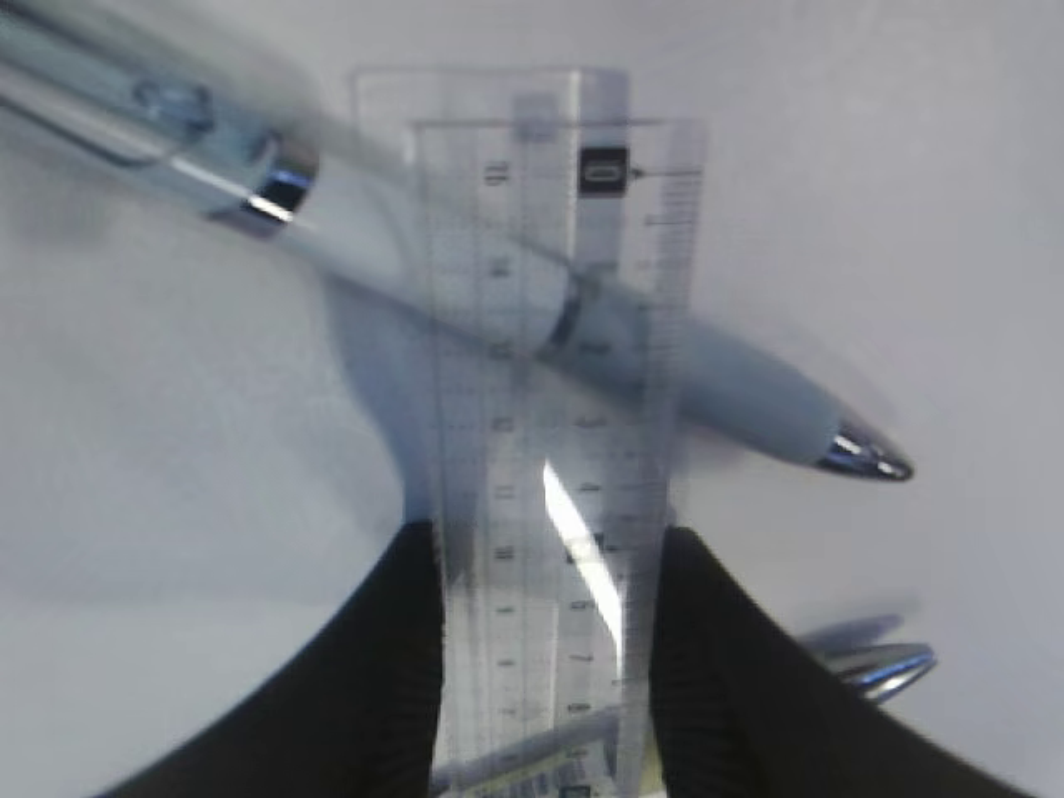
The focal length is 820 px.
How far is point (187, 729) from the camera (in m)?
0.134
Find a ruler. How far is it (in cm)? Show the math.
Location: (549, 466)
Endpoints: (433, 458), (670, 458)
Span in pixels = 670 - 433 = 237 px
Real span ≈ 3.0 cm
Distance = focal length × real span / span in pixels = 820 × 3.0 / 237 = 10.4 cm
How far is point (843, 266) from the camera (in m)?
0.097
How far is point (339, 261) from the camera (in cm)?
8.6
